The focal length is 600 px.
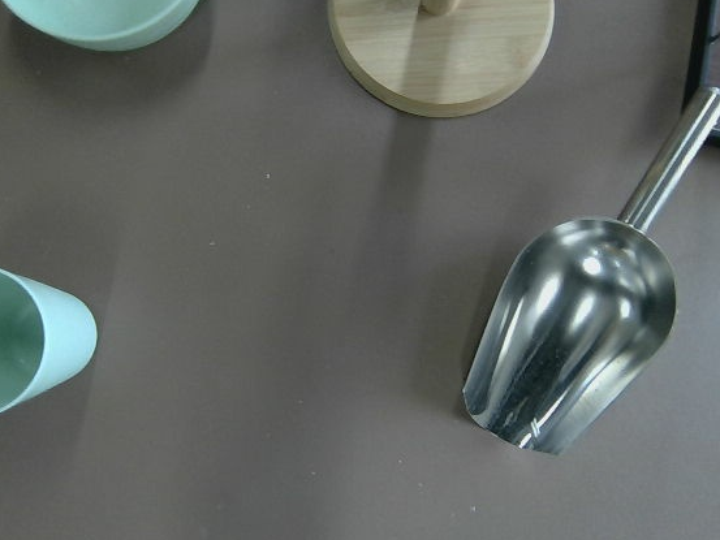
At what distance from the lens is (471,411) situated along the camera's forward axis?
0.364 m

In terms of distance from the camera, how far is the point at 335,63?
0.401m

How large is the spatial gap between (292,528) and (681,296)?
28.7 centimetres

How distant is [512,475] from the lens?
0.375 m

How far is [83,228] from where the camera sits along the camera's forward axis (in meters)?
0.392

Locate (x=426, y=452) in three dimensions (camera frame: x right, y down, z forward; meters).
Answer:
(0.041, 0.114, 0.377)

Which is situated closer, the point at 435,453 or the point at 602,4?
the point at 435,453

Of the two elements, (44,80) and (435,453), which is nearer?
(435,453)

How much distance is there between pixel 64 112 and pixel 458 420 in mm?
326

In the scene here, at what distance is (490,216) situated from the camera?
0.391 metres

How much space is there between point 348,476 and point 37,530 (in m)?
0.194

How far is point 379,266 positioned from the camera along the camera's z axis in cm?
38.8

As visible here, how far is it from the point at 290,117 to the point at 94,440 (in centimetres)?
24.1

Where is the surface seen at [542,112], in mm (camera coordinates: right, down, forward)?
(121, -105, 397)

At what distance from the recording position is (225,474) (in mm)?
377

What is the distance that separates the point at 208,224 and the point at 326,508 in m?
0.194

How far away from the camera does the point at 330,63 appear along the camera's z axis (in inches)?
15.80

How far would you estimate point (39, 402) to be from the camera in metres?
0.383

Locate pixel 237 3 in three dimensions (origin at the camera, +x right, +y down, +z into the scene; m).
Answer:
(-0.083, -0.180, 0.405)

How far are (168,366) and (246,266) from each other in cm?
8.0
